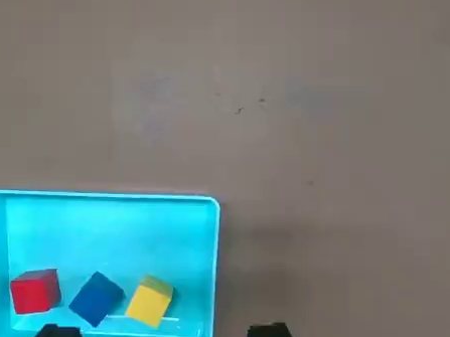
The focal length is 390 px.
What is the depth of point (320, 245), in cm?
56.9
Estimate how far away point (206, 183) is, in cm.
56.0
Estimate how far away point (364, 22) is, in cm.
52.4
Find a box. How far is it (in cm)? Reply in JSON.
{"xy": [87, 222], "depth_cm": 57.1}
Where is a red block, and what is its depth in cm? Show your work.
Pixel: (34, 293)
Endpoints: (11, 295), (59, 288)
Size in pixels = sqrt((59 - 11)^2 + (295 - 288)^2) = 49 px
Physical size: about 6.4 cm
Depth = focal length * physical size / size in pixels = 390 * 6.4 / 49 = 50.9 cm
